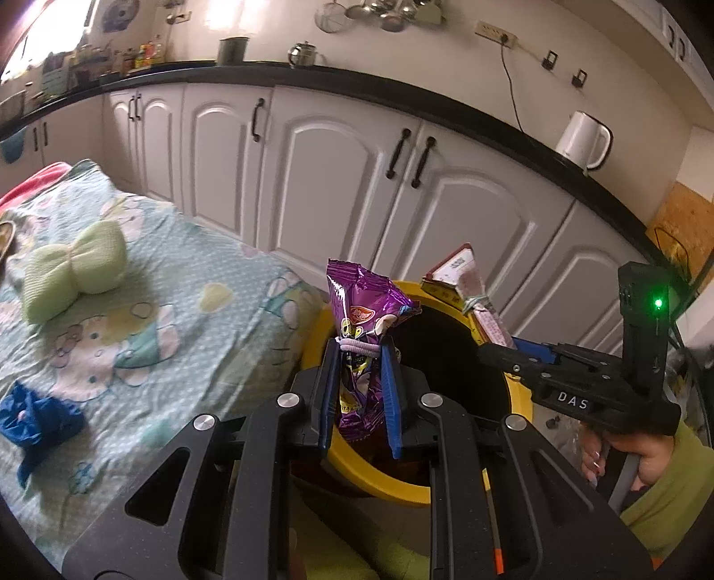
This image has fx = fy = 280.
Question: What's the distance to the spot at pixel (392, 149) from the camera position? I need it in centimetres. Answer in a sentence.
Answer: Measured from the camera, the spot at pixel (392, 149) is 57.1 cm away.

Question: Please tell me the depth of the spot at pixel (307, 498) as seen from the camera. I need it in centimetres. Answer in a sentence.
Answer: Seen from the camera, the spot at pixel (307, 498) lies at a depth of 22.2 cm.

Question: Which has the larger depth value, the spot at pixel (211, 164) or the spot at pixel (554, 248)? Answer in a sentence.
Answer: Comparing the spot at pixel (554, 248) and the spot at pixel (211, 164), the more distant object is the spot at pixel (211, 164).

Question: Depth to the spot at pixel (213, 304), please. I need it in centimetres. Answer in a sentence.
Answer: The distance from the camera to the spot at pixel (213, 304) is 20.0 cm.

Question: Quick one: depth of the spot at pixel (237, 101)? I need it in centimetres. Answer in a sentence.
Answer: The spot at pixel (237, 101) is at a depth of 60.4 cm.

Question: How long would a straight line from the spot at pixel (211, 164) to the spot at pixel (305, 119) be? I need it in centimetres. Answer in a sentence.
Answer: A straight line from the spot at pixel (211, 164) to the spot at pixel (305, 119) would be 39.7 cm long.

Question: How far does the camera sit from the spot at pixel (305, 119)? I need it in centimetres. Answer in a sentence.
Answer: The estimated depth of the spot at pixel (305, 119) from the camera is 59.1 cm.

